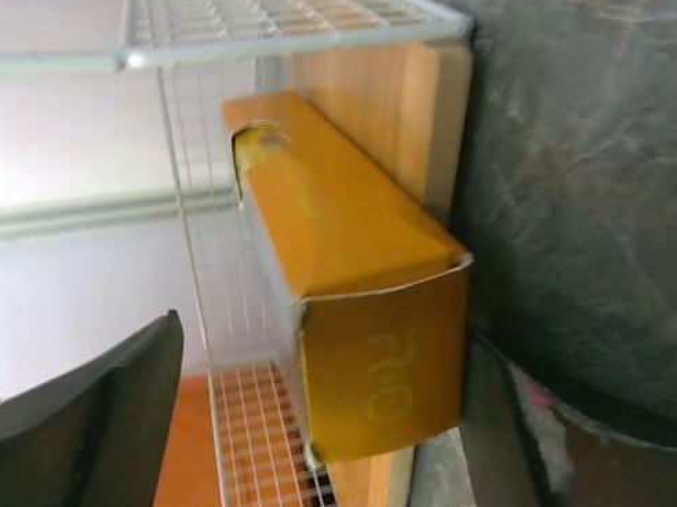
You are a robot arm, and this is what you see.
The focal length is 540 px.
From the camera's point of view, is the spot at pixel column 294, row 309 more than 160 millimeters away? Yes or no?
No
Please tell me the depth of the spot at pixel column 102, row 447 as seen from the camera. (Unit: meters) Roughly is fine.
About 0.09 meters
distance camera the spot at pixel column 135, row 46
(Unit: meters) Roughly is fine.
About 0.11 meters
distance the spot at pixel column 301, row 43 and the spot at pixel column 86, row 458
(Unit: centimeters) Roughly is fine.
About 9 centimeters
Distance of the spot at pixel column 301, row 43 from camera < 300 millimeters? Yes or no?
Yes
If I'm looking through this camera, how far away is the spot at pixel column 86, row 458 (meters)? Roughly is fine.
About 0.09 meters
